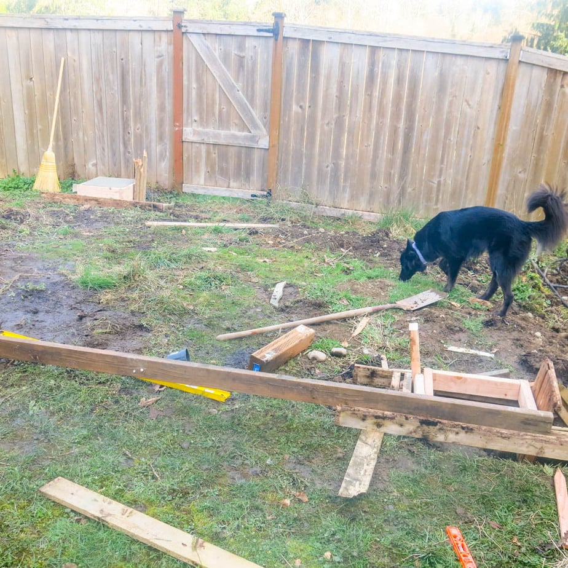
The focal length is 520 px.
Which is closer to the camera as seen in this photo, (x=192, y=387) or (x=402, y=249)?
(x=192, y=387)

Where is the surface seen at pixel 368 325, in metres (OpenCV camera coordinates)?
(0.74, 0.37, 4.58)

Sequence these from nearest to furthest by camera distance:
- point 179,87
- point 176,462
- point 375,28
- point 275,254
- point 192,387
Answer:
1. point 176,462
2. point 192,387
3. point 275,254
4. point 179,87
5. point 375,28

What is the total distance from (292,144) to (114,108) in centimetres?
321

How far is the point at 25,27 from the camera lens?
8.85m

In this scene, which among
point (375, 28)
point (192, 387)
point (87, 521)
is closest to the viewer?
point (87, 521)

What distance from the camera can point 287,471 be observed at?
2.73 meters

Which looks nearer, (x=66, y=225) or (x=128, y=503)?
(x=128, y=503)

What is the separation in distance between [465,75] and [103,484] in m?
7.14

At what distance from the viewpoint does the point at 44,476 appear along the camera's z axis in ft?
8.41

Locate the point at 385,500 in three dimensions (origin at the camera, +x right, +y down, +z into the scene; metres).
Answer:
(0.50, 1.07, 2.56)

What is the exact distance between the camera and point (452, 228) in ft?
18.0

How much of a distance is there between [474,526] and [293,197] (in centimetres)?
661

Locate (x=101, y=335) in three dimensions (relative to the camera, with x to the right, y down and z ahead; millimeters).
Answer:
(-1430, 406, 4066)

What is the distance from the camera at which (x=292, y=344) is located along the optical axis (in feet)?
12.7

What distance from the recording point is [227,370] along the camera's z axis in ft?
9.16

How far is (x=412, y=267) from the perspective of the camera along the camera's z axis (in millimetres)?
5777

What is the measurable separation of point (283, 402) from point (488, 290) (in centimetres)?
308

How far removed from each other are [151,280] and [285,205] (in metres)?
3.68

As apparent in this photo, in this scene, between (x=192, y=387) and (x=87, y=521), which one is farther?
(x=192, y=387)

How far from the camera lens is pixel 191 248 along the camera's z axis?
6.25 m

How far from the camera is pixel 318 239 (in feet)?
23.2

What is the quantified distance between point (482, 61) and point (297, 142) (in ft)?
9.51
